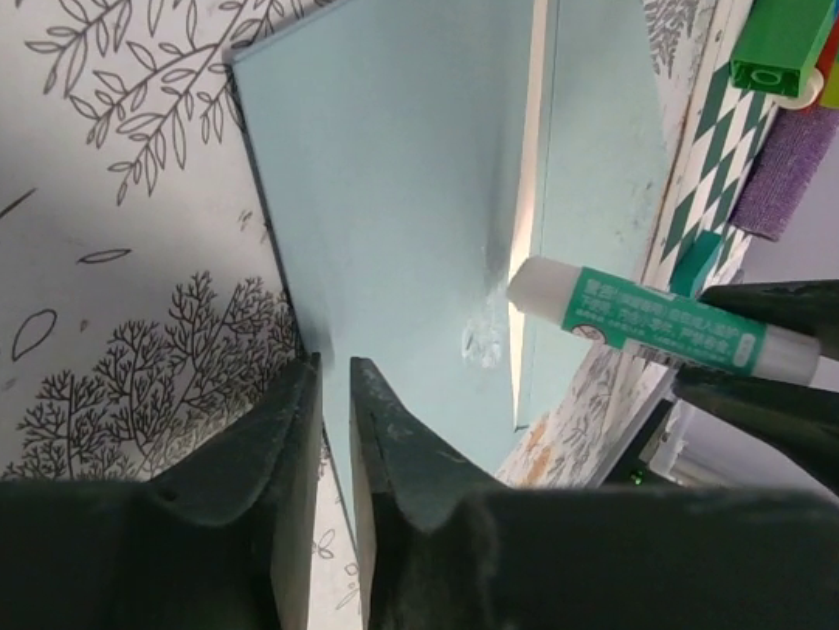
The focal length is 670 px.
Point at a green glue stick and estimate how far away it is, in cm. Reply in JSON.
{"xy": [666, 328], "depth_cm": 17.4}
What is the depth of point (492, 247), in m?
0.200
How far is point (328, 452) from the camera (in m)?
0.175
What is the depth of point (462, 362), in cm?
21.5
